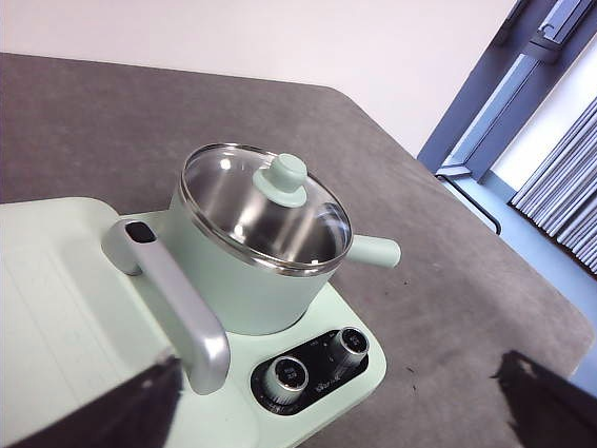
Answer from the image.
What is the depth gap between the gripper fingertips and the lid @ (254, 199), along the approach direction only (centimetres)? 28.3 centimetres.
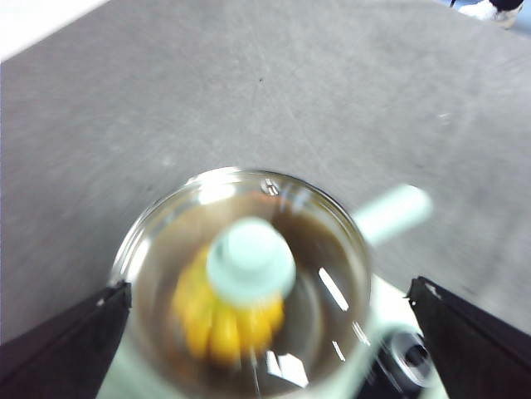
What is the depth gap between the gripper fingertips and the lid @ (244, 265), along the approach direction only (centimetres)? 5.9 centimetres.
